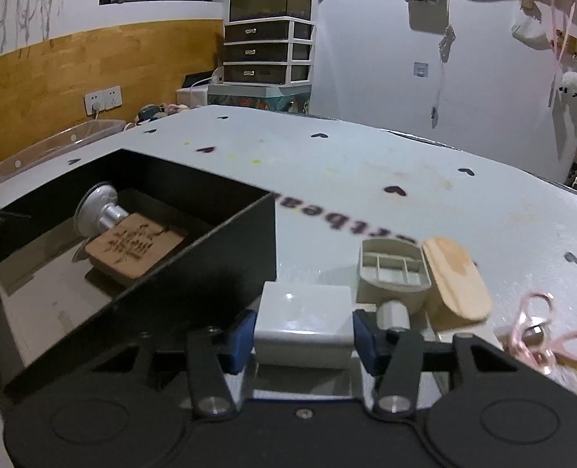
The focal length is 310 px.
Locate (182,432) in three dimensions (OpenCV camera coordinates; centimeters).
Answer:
(-2.0, 3.7, 4.6)

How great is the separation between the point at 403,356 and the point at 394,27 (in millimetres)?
1227

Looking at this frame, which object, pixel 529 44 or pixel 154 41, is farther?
pixel 154 41

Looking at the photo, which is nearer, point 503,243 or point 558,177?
point 503,243

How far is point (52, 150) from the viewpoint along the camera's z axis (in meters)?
0.698

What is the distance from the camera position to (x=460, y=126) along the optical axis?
0.959m

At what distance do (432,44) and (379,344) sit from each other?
1.173m

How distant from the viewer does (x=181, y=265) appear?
0.131m

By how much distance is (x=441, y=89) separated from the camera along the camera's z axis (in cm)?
94.3

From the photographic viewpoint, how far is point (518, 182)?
0.391m

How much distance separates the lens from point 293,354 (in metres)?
0.125

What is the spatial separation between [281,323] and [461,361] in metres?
0.076

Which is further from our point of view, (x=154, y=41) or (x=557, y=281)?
(x=154, y=41)

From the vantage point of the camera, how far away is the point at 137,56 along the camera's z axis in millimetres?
1030

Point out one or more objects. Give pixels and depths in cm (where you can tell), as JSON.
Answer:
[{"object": "black open box", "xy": [201, 239]}, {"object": "small metal cylinder", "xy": [392, 314], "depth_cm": 16.6}, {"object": "metal knob", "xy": [102, 212], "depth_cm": 23.6}, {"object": "white charger block", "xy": [304, 317], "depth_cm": 12.8}, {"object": "grey compartment tray", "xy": [393, 274]}, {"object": "carved wooden coaster", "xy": [135, 245], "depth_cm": 21.4}]

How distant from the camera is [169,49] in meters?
1.138

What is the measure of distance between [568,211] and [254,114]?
2.103 ft

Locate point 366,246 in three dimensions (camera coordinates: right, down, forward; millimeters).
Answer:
(58, 9, 223)
